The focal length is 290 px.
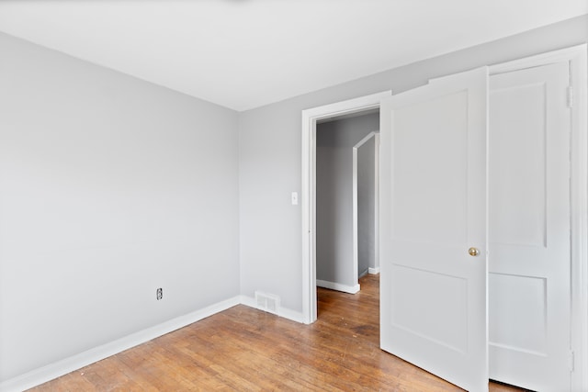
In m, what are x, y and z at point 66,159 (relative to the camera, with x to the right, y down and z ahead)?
(-1.69, -0.27, 2.13)

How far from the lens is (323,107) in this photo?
280 centimetres

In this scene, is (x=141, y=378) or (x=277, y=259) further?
(x=277, y=259)

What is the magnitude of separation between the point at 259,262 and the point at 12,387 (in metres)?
2.11

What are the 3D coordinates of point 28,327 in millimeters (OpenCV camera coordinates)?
(-1799, 889, 1945)

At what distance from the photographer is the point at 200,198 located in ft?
10.1

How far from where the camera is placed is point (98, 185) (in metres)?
2.30

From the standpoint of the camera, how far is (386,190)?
7.71 feet

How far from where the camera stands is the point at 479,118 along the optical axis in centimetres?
181

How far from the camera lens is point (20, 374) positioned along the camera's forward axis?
1910mm

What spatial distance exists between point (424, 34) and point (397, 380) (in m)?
2.36

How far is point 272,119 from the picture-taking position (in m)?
3.22

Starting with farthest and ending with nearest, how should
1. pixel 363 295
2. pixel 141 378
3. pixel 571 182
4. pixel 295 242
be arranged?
pixel 363 295
pixel 295 242
pixel 141 378
pixel 571 182

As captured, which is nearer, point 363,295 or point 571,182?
point 571,182

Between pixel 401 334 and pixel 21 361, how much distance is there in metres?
2.68

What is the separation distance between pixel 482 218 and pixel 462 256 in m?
0.28

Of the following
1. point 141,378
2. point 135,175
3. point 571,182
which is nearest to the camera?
point 571,182

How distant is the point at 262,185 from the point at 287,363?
1810 millimetres

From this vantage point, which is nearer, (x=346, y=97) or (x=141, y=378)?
(x=141, y=378)

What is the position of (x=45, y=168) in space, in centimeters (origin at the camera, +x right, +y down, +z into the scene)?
(-175, -19, 203)

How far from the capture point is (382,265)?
94.1 inches

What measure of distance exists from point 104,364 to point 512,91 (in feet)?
11.6

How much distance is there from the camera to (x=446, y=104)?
6.47 ft
